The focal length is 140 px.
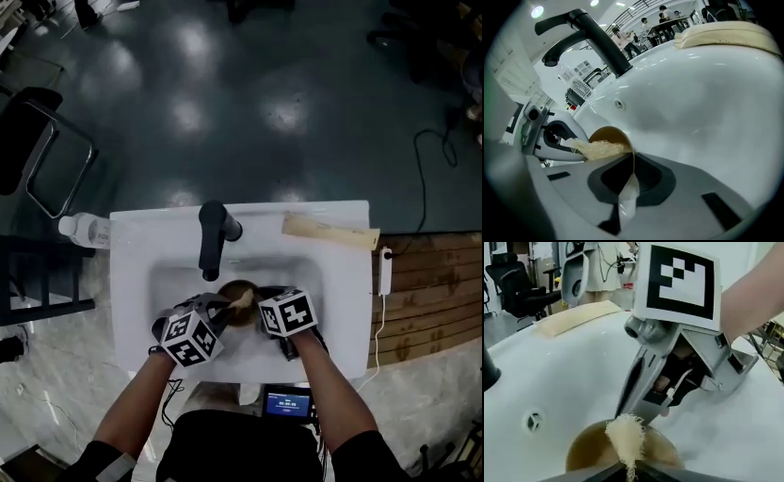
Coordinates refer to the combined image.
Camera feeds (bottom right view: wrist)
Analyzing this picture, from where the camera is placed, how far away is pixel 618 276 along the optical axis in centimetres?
140.0

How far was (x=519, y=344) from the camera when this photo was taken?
171 mm

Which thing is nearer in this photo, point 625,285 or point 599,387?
point 599,387

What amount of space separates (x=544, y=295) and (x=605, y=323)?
1552 mm

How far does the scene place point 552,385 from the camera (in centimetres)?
14.3

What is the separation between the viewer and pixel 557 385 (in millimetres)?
146

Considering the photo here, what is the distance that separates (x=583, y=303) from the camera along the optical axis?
1524mm

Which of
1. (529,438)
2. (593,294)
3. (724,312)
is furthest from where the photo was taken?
(593,294)

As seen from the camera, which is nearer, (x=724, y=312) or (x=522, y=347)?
(x=724, y=312)

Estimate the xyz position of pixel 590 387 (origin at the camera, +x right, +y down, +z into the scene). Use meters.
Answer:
(-0.052, 0.029, 0.157)

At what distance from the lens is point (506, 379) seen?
119 mm

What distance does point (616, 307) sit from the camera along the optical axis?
34.7 centimetres

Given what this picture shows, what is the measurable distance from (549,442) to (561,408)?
38 mm

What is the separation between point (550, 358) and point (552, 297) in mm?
1549

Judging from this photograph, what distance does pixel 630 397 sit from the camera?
14.0 cm

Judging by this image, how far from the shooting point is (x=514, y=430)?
0.295 feet

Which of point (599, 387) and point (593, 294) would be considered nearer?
point (599, 387)

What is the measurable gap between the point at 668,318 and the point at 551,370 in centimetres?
14.2

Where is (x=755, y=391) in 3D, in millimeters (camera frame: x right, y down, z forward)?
(175, 34, 162)

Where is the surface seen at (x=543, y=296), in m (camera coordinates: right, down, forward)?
(-0.907, -0.718, 1.278)

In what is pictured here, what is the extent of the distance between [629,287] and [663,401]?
1.606m

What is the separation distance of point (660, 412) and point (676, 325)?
3.19 inches

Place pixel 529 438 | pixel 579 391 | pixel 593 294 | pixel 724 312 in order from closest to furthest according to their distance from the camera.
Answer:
1. pixel 529 438
2. pixel 724 312
3. pixel 579 391
4. pixel 593 294
